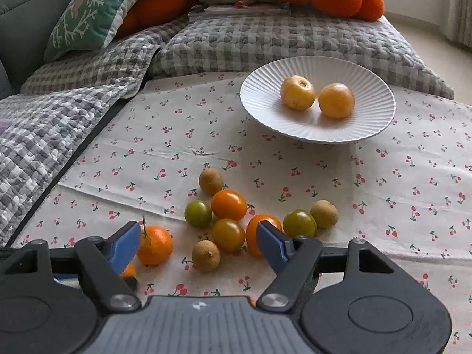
(1) To grasp the small brown kiwi-like fruit at (207, 256), what opening width is needed?
Solution: The physical width of the small brown kiwi-like fruit at (207, 256) comes out to 0.025 metres.
(2) What's the depth to the cherry-print cloth at (401, 189)?
Solution: The estimated depth of the cherry-print cloth at (401, 189) from the camera is 0.223 metres.
